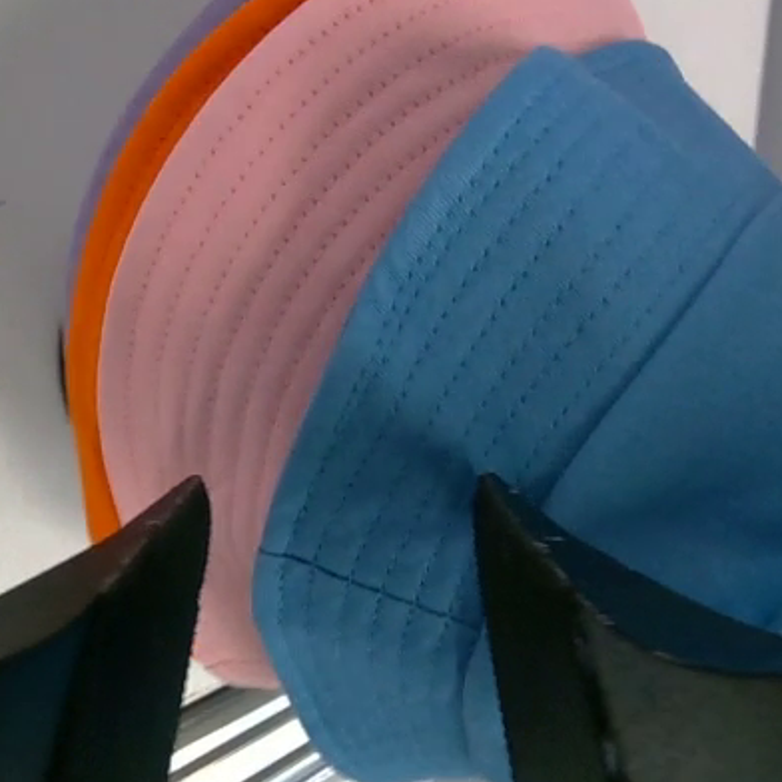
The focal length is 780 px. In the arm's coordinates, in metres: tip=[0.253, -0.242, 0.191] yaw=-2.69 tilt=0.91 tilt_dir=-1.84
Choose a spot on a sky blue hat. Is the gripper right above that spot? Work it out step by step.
Sky blue hat: at (725, 378)
Spot straight below the gripper: (318, 483)
Offset right in the image ≈ 0.058 m
Offset up in the image ≈ 0.021 m
Image right, in the arm's axes = (cos(yaw), sin(yaw)) = (cos(-2.69), sin(-2.69)) = (-0.900, -0.436)
Image up, in the arm's axes = (-sin(yaw), cos(yaw)) = (0.436, -0.900)
Move = offset right × image right + offset up × image up = 0.058 × (-0.900, -0.436) + 0.021 × (0.436, -0.900) = (-0.043, -0.044) m
New position = tip + move = (0.253, -0.242) + (-0.043, -0.044) = (0.210, -0.286) m
Length of the move = √((-0.043)² + (-0.044)²) = 0.062 m
Lined up (within 0.02 m)? 0.062 ≥ 0.02, so no
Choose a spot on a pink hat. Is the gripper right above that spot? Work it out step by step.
Pink hat: at (272, 208)
Spot straight below the gripper: (318, 483)
Offset right in the image ≈ 0.010 m (as if seen from straight overhead; perspective puts the point's pixel left of the landing spot)
Offset up in the image ≈ 0.053 m
Image right, in the arm's axes = (cos(yaw), sin(yaw)) = (cos(-2.69), sin(-2.69)) = (-0.900, -0.436)
Image up, in the arm's axes = (-sin(yaw), cos(yaw)) = (0.436, -0.900)
Move = offset right × image right + offset up × image up = 0.010 × (-0.900, -0.436) + 0.053 × (0.436, -0.900) = (0.014, -0.052) m
New position = tip + move = (0.253, -0.242) + (0.014, -0.052) = (0.267, -0.294) m
Length of the move = √(0.014² + (-0.052)²) = 0.054 m
Lined up (within 0.02 m)? 0.054 ≥ 0.02, so no
